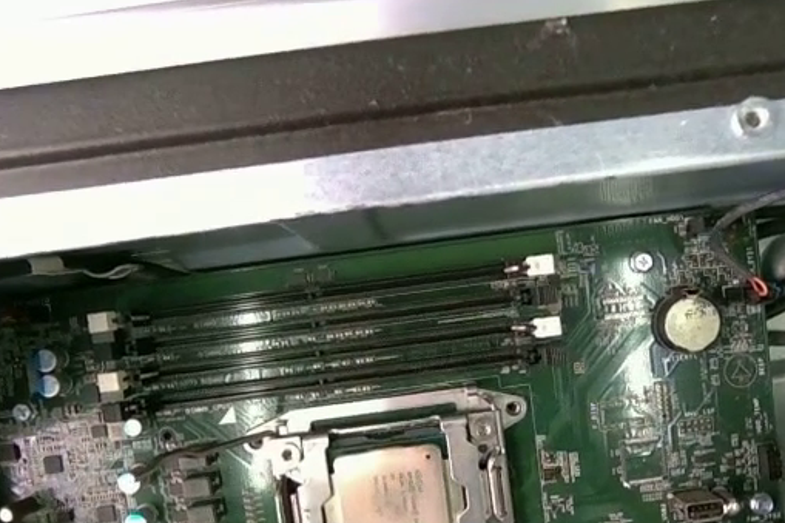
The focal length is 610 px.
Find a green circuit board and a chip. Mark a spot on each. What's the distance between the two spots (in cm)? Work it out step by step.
Green circuit board: pixel (637, 423), depth ≈ 22.5 cm
Chip: pixel (390, 492), depth ≈ 21.7 cm
Difference across the image ≈ 9.4 cm
Depth difference = 22.5 − 21.7 = 0.8 cm
Distance = √(difference across the image² + depth difference²) = √(9.4² + 0.8²) = 9.4 cm
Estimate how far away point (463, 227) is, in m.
0.203
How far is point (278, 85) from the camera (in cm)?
6.8
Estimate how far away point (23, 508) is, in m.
0.218
